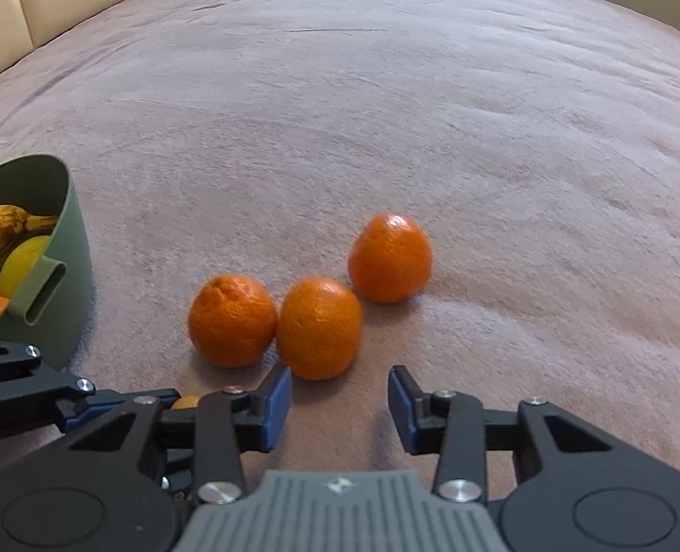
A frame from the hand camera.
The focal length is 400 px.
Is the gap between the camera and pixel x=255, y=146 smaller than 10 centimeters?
nope
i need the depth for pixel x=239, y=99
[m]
0.394 meters
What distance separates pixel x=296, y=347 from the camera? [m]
0.182 meters
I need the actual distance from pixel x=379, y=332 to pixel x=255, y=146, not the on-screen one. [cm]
20.4 centimeters
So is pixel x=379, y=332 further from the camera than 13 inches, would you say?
nope
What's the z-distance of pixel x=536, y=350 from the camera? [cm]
19.6 centimeters
